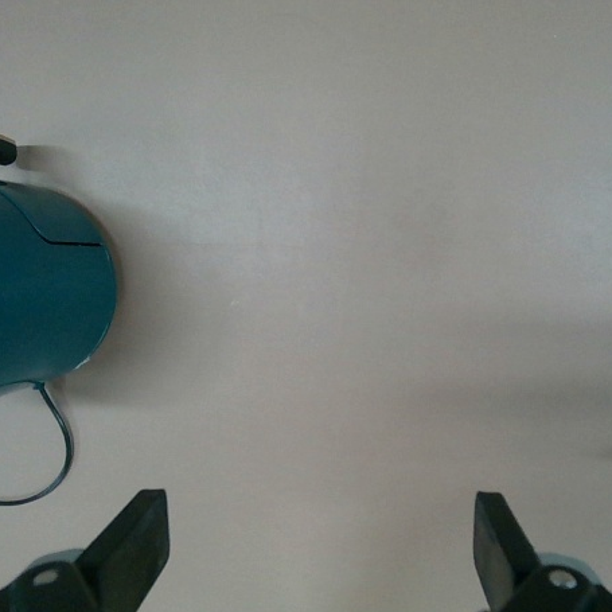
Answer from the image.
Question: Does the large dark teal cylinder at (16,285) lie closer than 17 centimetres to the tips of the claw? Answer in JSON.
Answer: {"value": false}

